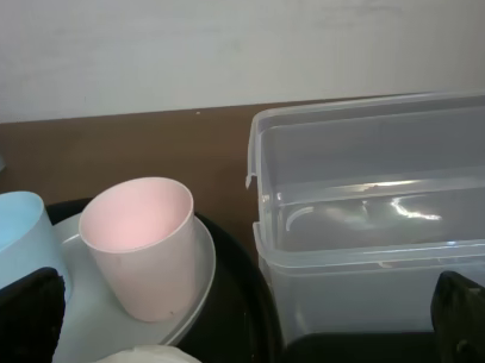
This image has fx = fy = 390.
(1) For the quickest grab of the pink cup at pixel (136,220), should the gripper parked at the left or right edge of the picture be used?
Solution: left
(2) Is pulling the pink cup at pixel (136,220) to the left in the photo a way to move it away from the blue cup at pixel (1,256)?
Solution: no
